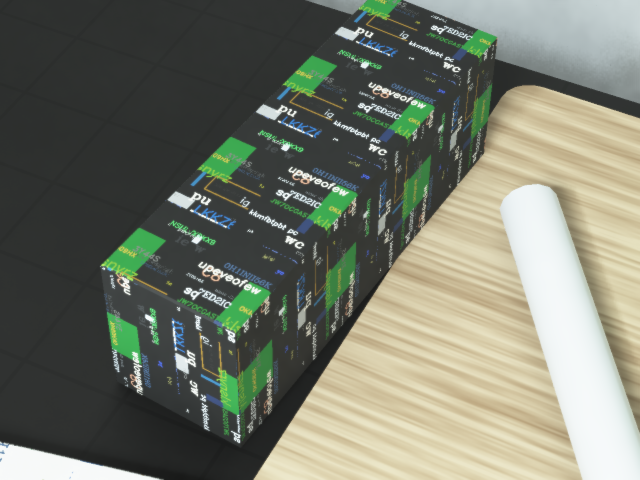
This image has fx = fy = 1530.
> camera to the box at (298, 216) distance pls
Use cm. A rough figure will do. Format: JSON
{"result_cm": 56}
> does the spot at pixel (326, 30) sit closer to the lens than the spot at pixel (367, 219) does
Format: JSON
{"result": false}
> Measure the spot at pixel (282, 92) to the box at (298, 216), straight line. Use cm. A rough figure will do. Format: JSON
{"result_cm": 7}
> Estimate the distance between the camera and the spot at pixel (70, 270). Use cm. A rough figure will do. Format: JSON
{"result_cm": 64}
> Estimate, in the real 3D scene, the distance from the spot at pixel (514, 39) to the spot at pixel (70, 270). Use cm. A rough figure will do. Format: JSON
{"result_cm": 56}
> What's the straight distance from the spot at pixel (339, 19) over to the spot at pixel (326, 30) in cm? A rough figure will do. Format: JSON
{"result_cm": 1}
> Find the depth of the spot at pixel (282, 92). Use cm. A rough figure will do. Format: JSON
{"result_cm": 61}
